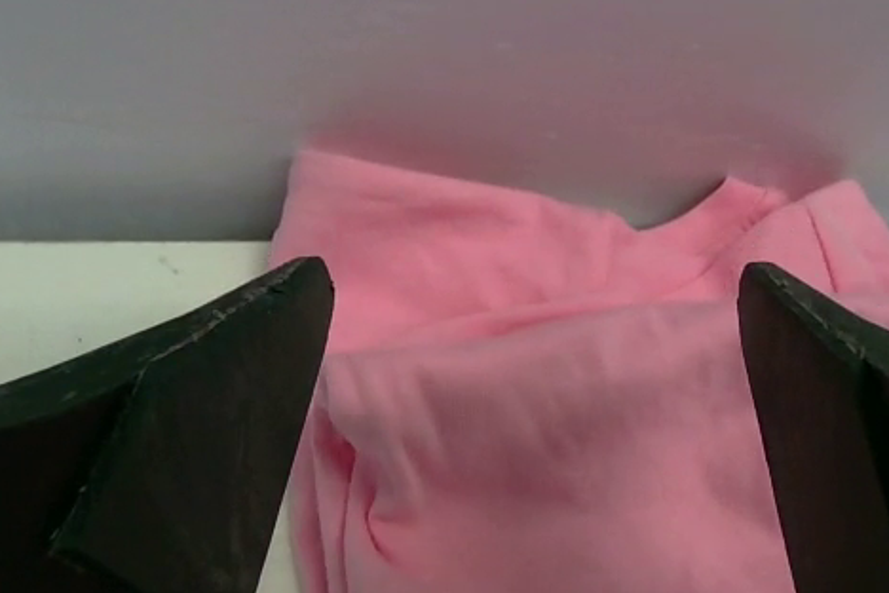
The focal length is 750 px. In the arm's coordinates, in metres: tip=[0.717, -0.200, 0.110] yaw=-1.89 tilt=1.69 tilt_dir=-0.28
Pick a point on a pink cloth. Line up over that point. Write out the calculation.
Pink cloth: at (530, 466)
Going straight down, the gripper lands at: (474, 392)
Offset right in the image ≈ 0.020 m
Offset up in the image ≈ -0.008 m
Image right, in the arm's axes = (cos(yaw), sin(yaw)) = (cos(-1.89), sin(-1.89)) = (-0.314, -0.949)
Image up, in the arm's axes = (-sin(yaw), cos(yaw)) = (0.949, -0.314)
Move = offset right × image right + offset up × image up = 0.020 × (-0.314, -0.949) + (-0.008) × (0.949, -0.314) = (-0.014, -0.016) m
Goal = tip + move = (0.717, -0.200) + (-0.014, -0.016) = (0.703, -0.216) m
Length of the move = √((-0.014)² + (-0.016)²) = 0.021 m
Lined up before the move (within 0.02 m)? 0.021 ≥ 0.02, so no
